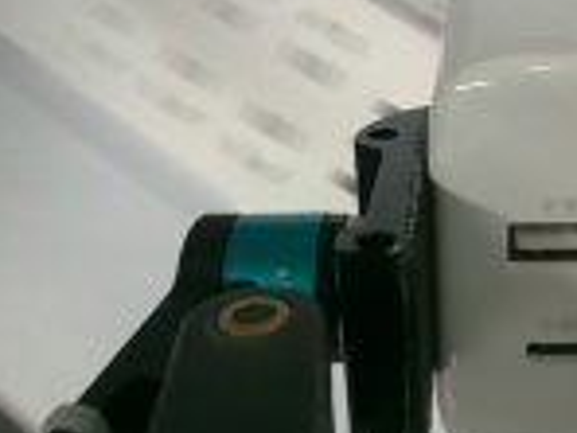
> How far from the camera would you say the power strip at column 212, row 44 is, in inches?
~13 in
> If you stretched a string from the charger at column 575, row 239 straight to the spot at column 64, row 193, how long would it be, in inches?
~12 in
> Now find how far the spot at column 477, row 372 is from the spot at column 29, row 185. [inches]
~12 in
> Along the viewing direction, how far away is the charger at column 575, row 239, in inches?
~4 in
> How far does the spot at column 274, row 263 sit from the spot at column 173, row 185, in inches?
~11 in
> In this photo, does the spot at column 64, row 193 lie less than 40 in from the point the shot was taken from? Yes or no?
Yes
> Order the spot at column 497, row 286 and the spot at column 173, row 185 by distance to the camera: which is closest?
The spot at column 497, row 286
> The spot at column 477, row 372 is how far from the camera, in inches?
~4 in
